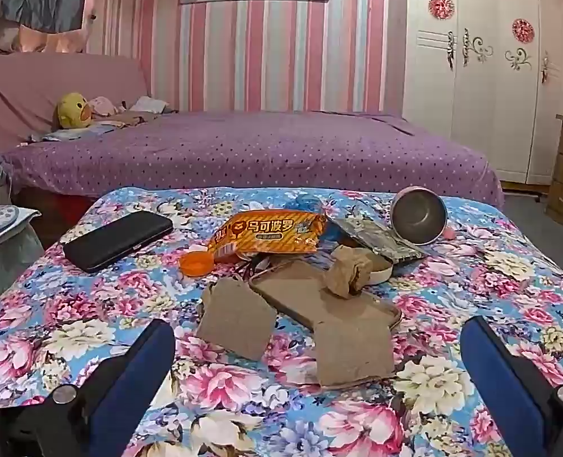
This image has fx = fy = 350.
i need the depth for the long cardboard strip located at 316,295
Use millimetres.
346 millimetres.
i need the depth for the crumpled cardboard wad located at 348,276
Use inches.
12.6 inches.
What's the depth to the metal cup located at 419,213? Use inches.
18.4 inches.
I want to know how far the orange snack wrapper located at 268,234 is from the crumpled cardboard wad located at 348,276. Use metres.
0.118 metres.
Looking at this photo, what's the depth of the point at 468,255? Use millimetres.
408 millimetres.
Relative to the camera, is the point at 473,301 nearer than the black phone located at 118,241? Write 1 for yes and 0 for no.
1
